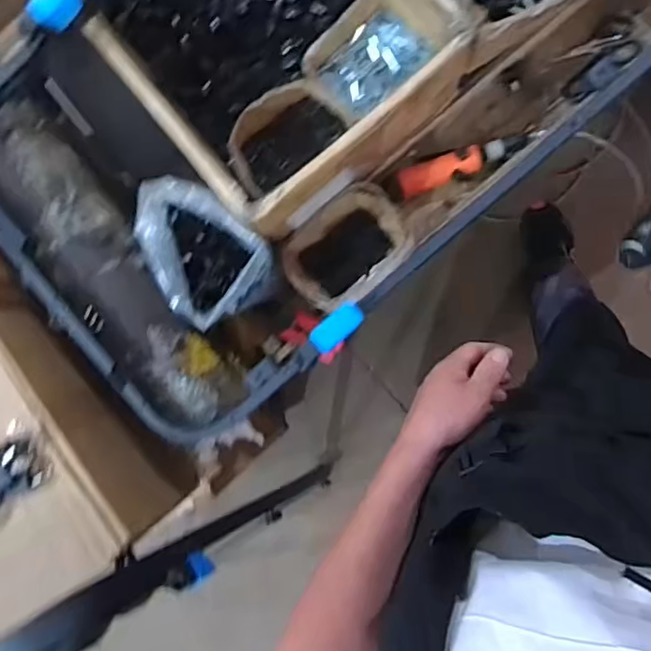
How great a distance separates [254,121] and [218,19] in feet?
0.56

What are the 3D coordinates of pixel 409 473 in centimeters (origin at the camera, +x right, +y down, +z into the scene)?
(7.9, 13.9, 55.6)

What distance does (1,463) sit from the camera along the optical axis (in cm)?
64.2

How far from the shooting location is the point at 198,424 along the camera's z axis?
2.296 ft

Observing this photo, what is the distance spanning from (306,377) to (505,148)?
82.4 centimetres

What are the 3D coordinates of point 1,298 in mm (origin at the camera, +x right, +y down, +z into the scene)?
(-419, -35, 762)

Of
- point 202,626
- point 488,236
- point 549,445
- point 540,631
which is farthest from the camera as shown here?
point 202,626

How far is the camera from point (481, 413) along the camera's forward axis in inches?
22.86

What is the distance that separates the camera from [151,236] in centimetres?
72.6

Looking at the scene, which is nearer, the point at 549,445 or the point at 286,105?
the point at 549,445

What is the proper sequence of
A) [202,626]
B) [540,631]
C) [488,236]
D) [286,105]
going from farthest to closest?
1. [202,626]
2. [488,236]
3. [286,105]
4. [540,631]

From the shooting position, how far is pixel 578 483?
416mm

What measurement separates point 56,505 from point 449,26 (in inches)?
27.73

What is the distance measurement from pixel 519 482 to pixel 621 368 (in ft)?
1.12

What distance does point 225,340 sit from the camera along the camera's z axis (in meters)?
0.88

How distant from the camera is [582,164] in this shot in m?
1.36

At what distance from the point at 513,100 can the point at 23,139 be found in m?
0.66

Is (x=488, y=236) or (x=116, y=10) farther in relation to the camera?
(x=488, y=236)

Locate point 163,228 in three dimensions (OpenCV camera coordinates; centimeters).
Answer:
(-20.3, -12.2, 73.9)

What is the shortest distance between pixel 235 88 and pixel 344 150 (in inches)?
9.37

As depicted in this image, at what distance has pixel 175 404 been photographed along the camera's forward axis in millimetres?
694

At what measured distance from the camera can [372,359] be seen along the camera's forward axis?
1.51m

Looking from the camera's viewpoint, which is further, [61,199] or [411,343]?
[411,343]
